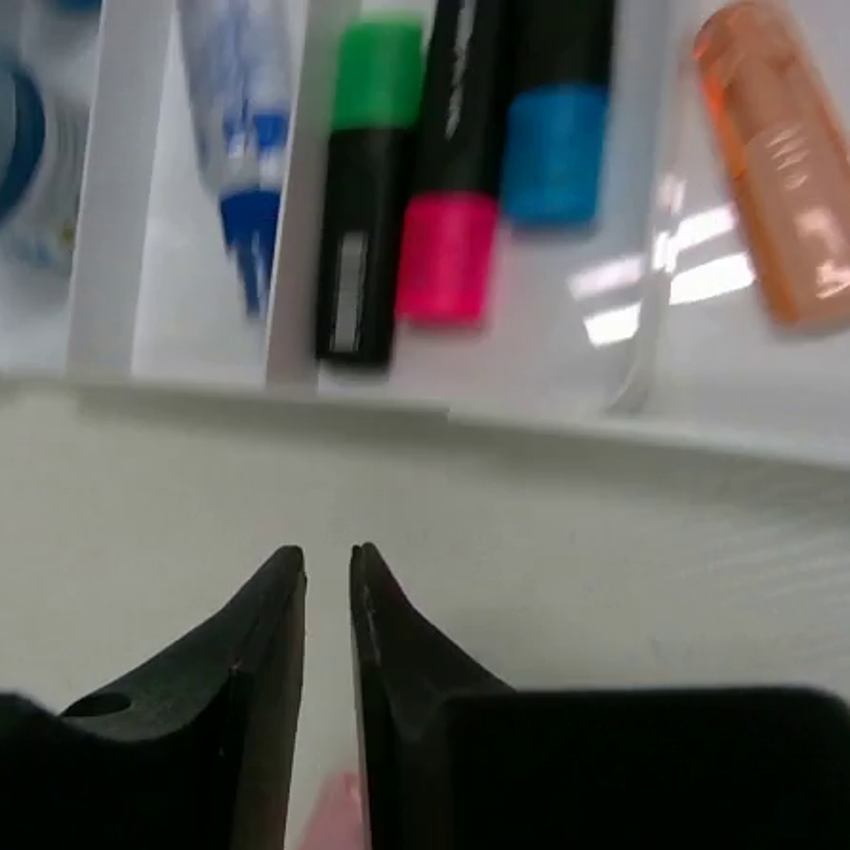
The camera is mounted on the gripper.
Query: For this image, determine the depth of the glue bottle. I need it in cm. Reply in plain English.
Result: About 23.8cm.
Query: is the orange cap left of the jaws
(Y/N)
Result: N.
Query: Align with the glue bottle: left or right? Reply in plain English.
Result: Going by the photo, left.
